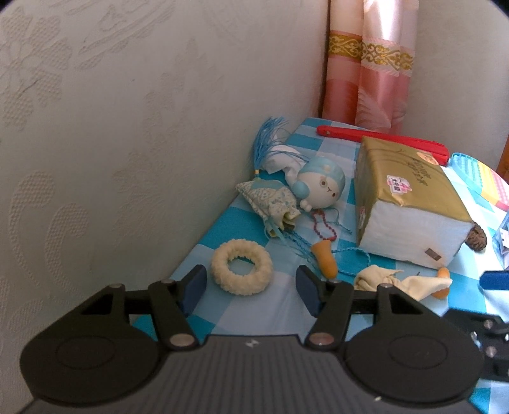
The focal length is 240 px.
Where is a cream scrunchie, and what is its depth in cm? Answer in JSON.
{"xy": [251, 283], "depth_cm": 15.3}
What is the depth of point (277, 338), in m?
0.061
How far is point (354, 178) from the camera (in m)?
0.271
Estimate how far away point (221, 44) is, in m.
0.142
